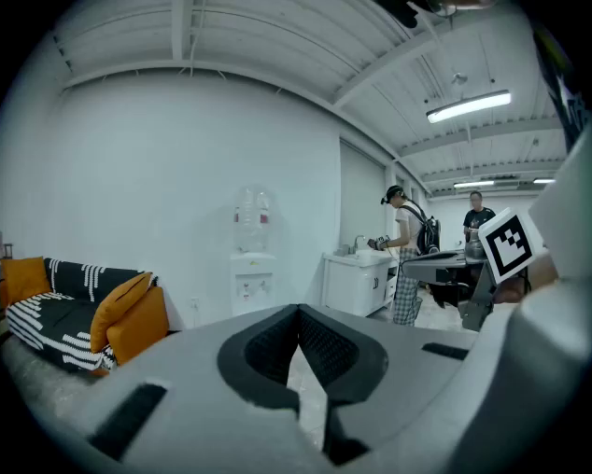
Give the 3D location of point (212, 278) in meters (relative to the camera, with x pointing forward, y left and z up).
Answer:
(1.071, 0.708, -0.354)

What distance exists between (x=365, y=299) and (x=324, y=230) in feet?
2.878

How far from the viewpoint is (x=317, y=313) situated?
9.3 centimetres

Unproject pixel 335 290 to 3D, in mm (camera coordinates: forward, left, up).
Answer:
(1459, -434, -590)

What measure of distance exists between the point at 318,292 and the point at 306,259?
454 millimetres

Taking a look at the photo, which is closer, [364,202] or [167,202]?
[167,202]

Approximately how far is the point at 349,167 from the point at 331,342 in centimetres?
248.5

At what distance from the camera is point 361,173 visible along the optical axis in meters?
2.243

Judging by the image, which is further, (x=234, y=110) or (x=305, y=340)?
(x=234, y=110)

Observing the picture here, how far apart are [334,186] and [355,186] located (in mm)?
674

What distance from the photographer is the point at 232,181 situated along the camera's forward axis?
1.132 m

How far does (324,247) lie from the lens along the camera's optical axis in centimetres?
162.1

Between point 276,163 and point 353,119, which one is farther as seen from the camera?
point 353,119

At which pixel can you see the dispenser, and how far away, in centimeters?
(252, 269), 86.3 centimeters

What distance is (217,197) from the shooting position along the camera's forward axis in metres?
1.075

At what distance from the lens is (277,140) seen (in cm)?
131.1

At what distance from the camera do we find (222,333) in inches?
2.52

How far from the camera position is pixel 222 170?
3.555 feet
